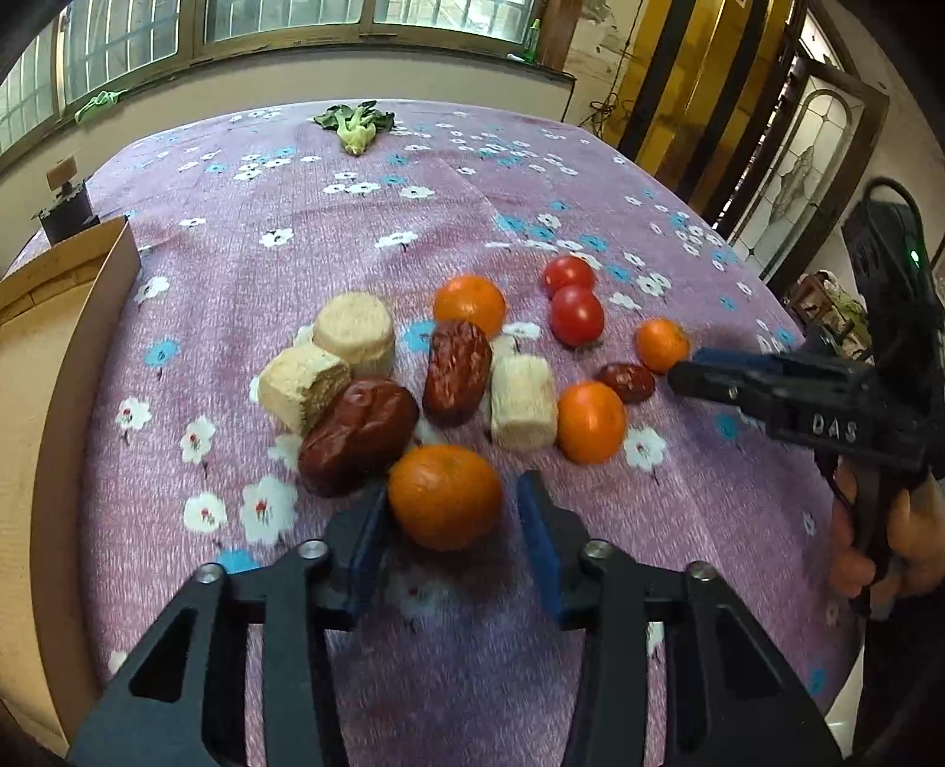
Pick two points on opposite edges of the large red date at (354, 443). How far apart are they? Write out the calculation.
True span ≈ 4.7 cm
Edge pixels: (316, 494), (400, 385)
Span in pixels = √((400 - 316)² + (494 - 385)²) = 138 px
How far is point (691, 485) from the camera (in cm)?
14.8
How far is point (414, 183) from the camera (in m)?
0.27
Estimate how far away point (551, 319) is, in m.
0.18
